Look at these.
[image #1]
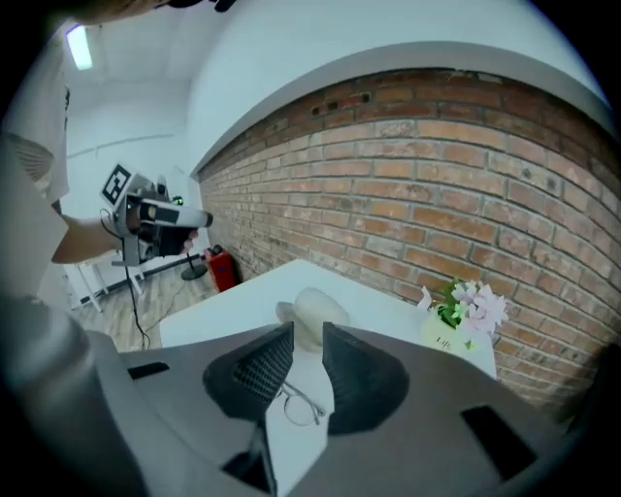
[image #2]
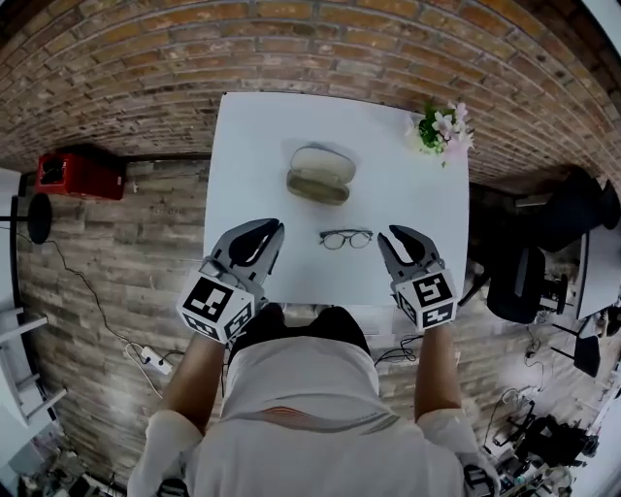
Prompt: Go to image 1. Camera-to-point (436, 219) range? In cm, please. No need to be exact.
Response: I'd estimate 31 cm.

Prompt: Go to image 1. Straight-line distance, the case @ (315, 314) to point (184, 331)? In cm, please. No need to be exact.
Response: The distance is about 36 cm.

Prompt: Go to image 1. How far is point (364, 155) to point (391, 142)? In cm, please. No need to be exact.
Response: Straight line: 9 cm.

